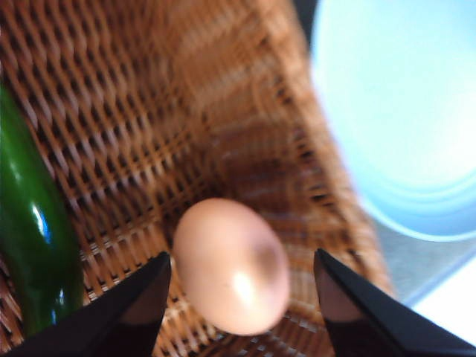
width of the egg located at <231, 265> in scene (millimetres): 45
more distant: the basket located at <185, 111> or the egg located at <231, 265>: basket
direct distance the egg located at <231, 265>–the basket located at <185, 111> (millimetres): 73
